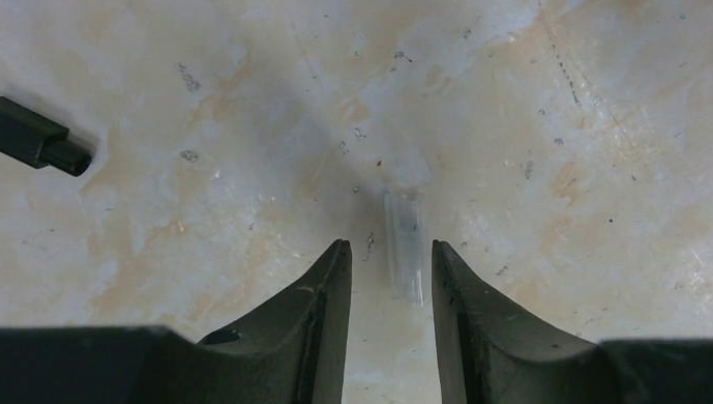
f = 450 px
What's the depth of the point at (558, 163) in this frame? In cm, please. 14.7 centimetres.
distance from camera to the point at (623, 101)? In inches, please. 5.5 inches.
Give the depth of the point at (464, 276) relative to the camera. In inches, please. 4.2 inches.
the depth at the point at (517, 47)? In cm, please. 13.6 centimetres.
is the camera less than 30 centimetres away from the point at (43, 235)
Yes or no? Yes.
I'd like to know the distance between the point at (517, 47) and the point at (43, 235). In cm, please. 17.7 centimetres.
